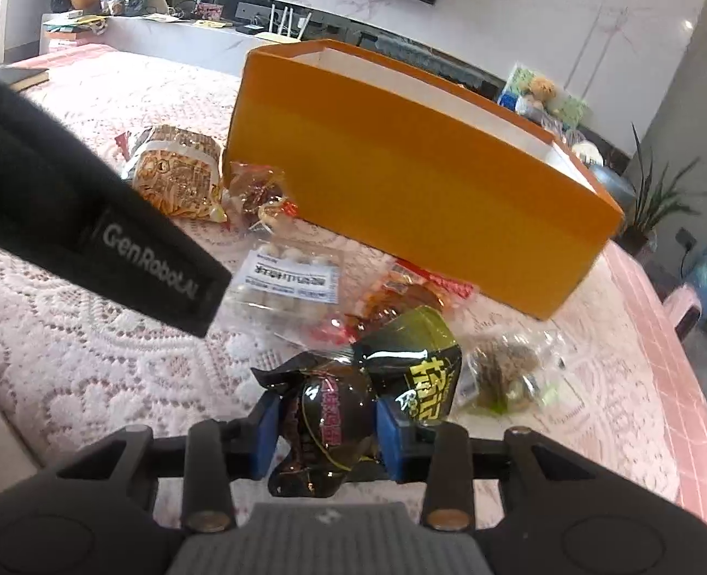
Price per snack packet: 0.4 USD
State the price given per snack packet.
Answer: 0.4 USD
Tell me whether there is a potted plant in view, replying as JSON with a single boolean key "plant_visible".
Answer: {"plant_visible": true}
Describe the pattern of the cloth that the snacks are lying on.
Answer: The cloth has a lacy, openwork pattern with floral and curving designs.
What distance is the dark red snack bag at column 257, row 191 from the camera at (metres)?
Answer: 0.258 m or so.
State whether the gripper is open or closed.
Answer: The gripper is closed around a dark, shiny wrapped item.
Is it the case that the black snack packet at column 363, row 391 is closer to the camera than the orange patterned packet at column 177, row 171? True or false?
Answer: true
